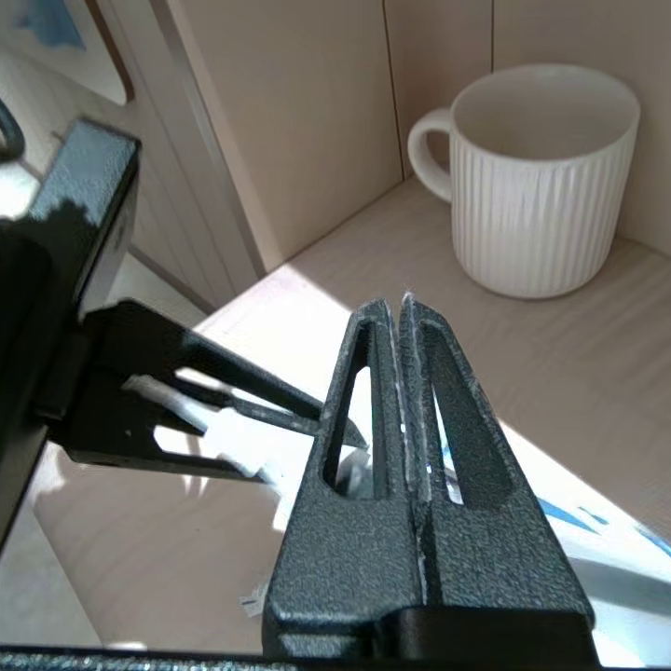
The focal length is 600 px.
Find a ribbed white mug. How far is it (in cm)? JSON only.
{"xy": [537, 176], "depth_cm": 27.5}
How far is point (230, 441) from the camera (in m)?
0.148
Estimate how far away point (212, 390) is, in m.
0.152
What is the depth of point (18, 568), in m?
1.100
